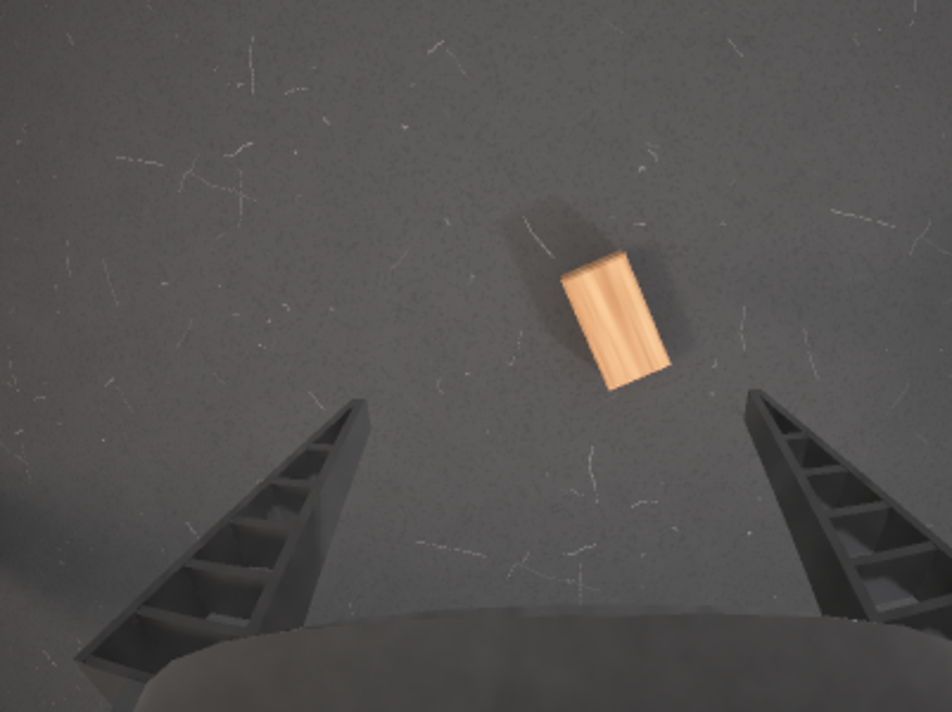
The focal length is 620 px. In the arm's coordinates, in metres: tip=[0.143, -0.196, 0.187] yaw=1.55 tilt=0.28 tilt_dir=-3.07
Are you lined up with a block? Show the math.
Block: pixel (616, 319)
Spot straight below the gripper: (562, 311)
Gap right in the picture ≈ 0.018 m
Gap up in the picture ≈ 0.000 m
Picture right, in the arm's axes = (cos(yaw), sin(yaw)) = (cos(1.55), sin(1.55)) = (0.021, 1.000)
Picture up, in the arm's axes = (-sin(yaw), cos(yaw)) = (-1.000, 0.021)
Move = gap right · picture right + gap up · picture up = 0.018 · (0.021, 1.000) + 0.000 · (-1.000, 0.021) = (0.000, 0.018) m
New position = tip + move = (0.143, -0.196) + (0.000, 0.018) = (0.143, -0.178) m
Length of the move = √(0.000² + 0.018²) = 0.018 m
Lined up (within 0.02 m)? 0.018 < 0.02, so yes
